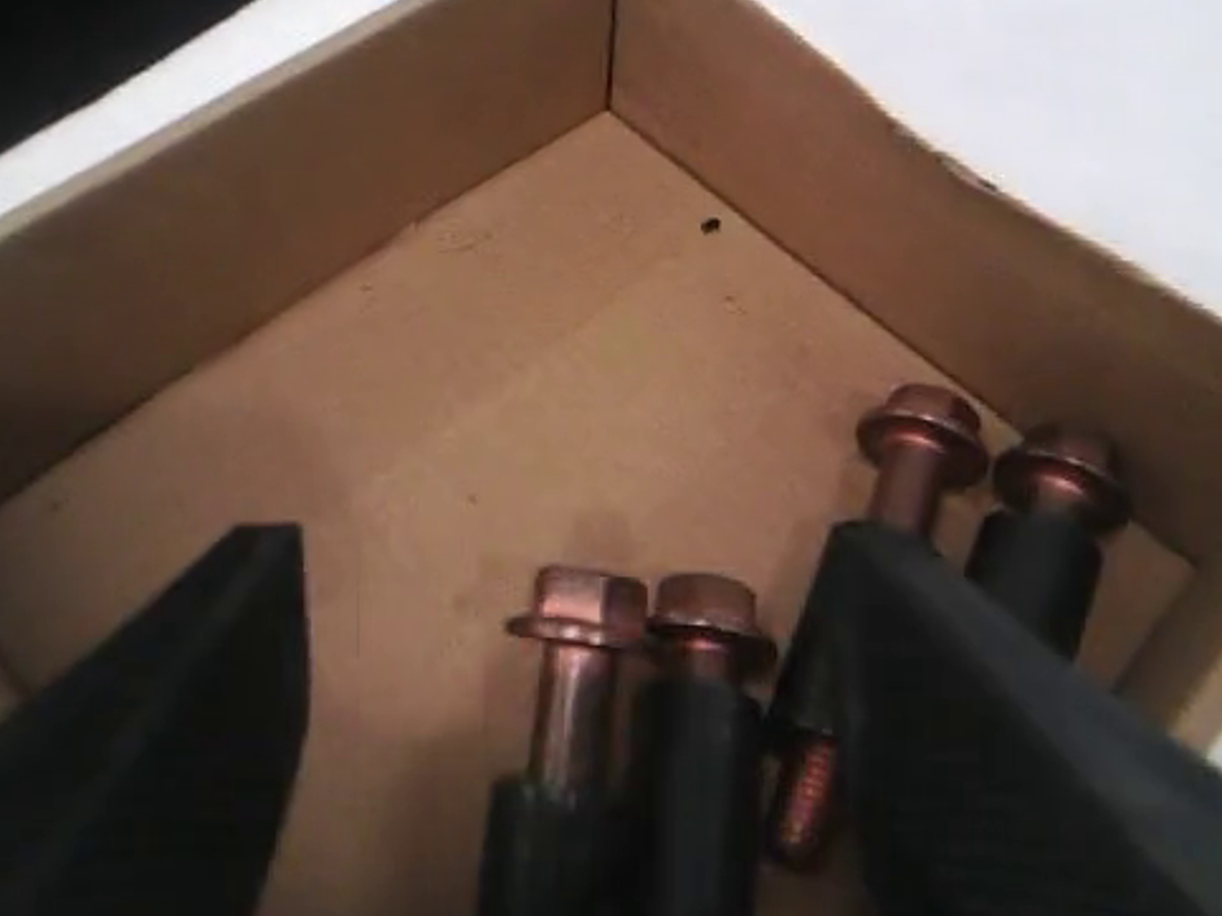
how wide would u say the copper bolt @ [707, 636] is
0.7 inches
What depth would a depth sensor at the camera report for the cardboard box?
9.2 inches
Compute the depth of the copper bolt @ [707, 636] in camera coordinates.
7.0 inches
